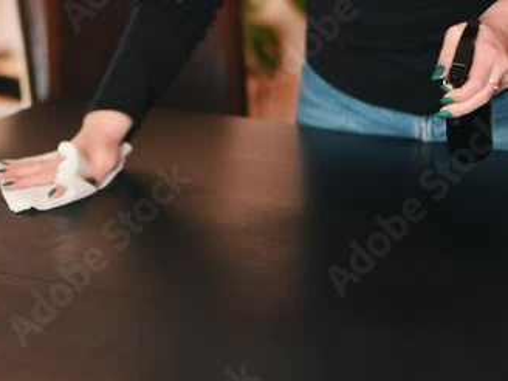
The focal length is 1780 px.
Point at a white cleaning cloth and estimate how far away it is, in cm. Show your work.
Location: (64, 178)
Edges: (3, 197), (130, 152)
Apparent span = sqrt((130 - 3)**2 + (197 - 152)**2) = 135 px
Real span ~ 17.0 cm
Depth = focal length * real span / apparent span = 1780 * 17.0 / 135 = 224.1 cm
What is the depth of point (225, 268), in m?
2.029
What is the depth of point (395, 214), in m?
2.218
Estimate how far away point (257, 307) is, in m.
1.924
